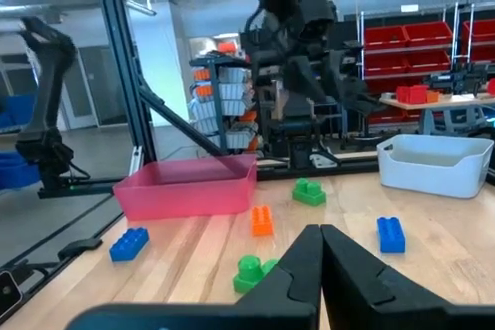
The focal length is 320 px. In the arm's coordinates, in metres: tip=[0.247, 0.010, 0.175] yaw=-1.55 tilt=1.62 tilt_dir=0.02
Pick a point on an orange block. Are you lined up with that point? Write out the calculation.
Orange block: at (262, 216)
Spot straight below the gripper: below the picture
Error right in the picture ~ -0.068 m
Error up in the picture ~ 0.383 m
Picture right, in the arm's axes = (cos(yaw), sin(yaw)) = (cos(-1.55), sin(-1.55)) = (0.021, -1.000)
Picture up, in the arm's axes = (-sin(yaw), cos(yaw)) = (1.000, 0.021)
Move = error right * picture right + error up * picture up = -0.068 * (0.021, -1.000) + 0.383 * (1.000, 0.021) = (0.382, 0.076) m
New position = tip + move = (0.247, 0.010) + (0.382, 0.076) = (0.629, 0.086) m
Distance to move = sqrt(0.382**2 + 0.076**2) = 0.389 m
Lined up (within 0.02 m)? 0.389 >= 0.02, so no
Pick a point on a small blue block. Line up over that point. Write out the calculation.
Small blue block: at (389, 225)
Spot straight below the gripper: below the picture
Error right in the picture ~ 0.118 m
Error up in the picture ~ 0.320 m
Picture right, in the arm's axes = (cos(yaw), sin(yaw)) = (cos(-1.55), sin(-1.55)) = (0.021, -1.000)
Picture up, in the arm's axes = (-sin(yaw), cos(yaw)) = (1.000, 0.021)
Move = error right * picture right + error up * picture up = 0.118 * (0.021, -1.000) + 0.320 * (1.000, 0.021) = (0.322, -0.111) m
New position = tip + move = (0.247, 0.010) + (0.322, -0.111) = (0.569, -0.101) m
Distance to move = sqrt(0.322**2 + (-0.111)**2) = 0.341 m
Lined up already (within 0.02 m)? 0.341 >= 0.02, so no
